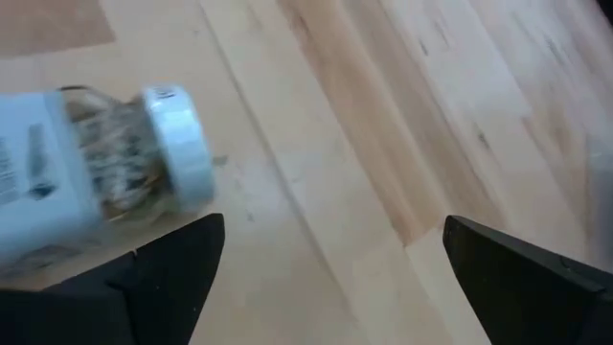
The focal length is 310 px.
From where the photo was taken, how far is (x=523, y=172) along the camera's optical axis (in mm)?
225

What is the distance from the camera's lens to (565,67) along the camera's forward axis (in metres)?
0.291

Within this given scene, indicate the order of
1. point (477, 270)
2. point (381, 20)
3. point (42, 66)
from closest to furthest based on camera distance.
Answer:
1. point (477, 270)
2. point (42, 66)
3. point (381, 20)

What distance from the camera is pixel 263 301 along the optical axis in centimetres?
13.4

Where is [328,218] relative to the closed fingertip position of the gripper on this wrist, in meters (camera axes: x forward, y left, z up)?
(0.047, 0.000, -0.003)

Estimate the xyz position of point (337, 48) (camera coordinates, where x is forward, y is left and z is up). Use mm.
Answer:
(187, -19, 76)

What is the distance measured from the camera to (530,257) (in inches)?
2.87

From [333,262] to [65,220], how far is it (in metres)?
0.108

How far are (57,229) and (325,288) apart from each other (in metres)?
0.106

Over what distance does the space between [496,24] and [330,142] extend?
8.23 inches

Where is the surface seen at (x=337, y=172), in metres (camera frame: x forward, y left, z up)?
(0.164, -0.016, 0.001)

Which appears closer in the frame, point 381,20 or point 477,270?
point 477,270

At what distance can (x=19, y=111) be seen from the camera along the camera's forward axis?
79 mm

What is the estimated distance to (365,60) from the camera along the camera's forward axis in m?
0.193

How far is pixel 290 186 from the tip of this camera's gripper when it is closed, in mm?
49

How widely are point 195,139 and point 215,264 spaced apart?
4.0 cm

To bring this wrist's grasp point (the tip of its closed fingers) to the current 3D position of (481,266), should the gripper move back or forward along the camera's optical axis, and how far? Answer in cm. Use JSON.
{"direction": "back", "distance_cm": 2.2}

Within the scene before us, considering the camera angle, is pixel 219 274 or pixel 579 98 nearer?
pixel 219 274

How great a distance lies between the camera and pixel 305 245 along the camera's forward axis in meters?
0.147

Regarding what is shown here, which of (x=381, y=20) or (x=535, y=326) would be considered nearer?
(x=535, y=326)

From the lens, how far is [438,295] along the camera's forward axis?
0.169m

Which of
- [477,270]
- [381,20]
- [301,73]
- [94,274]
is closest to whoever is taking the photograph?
[94,274]

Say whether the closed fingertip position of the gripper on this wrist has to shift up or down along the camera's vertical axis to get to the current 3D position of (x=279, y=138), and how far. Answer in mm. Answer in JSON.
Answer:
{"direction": "up", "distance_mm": 37}

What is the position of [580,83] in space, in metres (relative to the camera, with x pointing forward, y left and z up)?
(0.294, -0.260, 0.086)

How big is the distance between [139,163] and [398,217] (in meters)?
0.132

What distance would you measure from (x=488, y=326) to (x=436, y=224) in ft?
0.325

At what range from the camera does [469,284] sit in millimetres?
93
